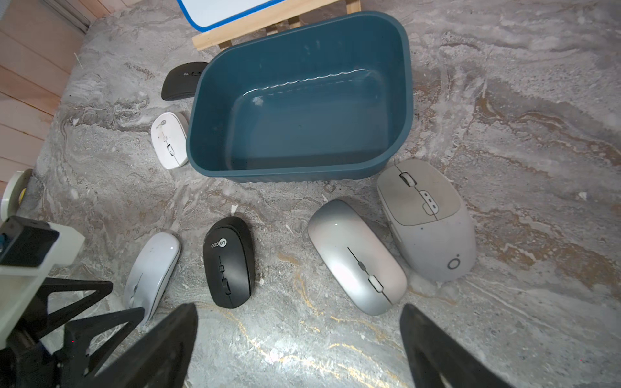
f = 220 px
Operator: left or right for the stout grey mouse at pixel (427,219)
Robot: Right
Operator: For the matt black mouse at pixel (228,262), what's the left/right correction for the gripper in mm?
Robot: Left by 81 millimeters
Operator: I want to know the distance between the gripper fingertips and the storage box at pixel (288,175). (Unit: mm)
Robot: 148 millimeters
Operator: Does the silver mouse at pixel (356,259) lie on the left-hand or right-hand side of the gripper?
Robot: Right
Operator: How far must you still advance to be level with the silver mouse at pixel (356,259) in mm?
Robot: 100 millimeters
